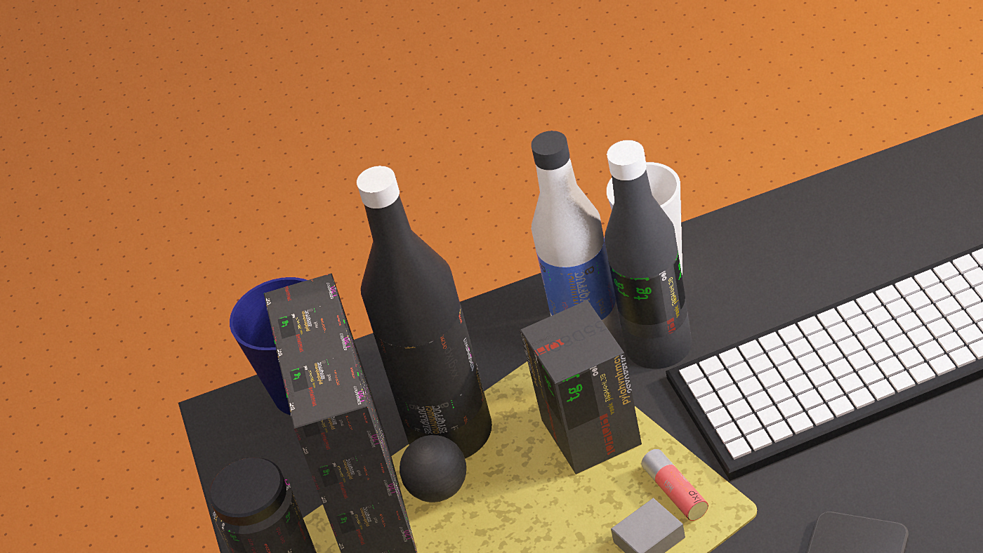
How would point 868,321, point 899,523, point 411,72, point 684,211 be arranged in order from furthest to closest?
point 411,72
point 684,211
point 868,321
point 899,523

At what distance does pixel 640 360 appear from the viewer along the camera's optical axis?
176.2 centimetres

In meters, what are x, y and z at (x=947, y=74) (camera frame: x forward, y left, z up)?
(2.889, -0.661, 0.293)

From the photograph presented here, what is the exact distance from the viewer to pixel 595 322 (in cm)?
164.8

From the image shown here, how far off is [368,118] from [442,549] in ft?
4.847

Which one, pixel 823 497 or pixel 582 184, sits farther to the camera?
pixel 582 184

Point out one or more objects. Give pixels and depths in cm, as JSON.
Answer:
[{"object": "battery", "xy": [675, 485], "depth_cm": 163.8}, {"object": "bottle", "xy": [644, 265], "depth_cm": 167.2}]

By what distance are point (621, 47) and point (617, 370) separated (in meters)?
1.502

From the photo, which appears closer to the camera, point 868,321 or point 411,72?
point 868,321

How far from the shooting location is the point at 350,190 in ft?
9.650

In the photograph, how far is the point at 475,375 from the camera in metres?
1.689

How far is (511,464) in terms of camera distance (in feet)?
5.615

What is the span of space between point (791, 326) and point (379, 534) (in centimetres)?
41.6

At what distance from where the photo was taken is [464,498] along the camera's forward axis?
1.694m

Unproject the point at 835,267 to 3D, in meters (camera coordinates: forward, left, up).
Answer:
(1.811, -0.313, 0.009)

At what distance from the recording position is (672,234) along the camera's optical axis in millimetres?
1676

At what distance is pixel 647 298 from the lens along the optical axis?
5.576ft

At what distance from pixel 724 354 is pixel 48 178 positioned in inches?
64.25
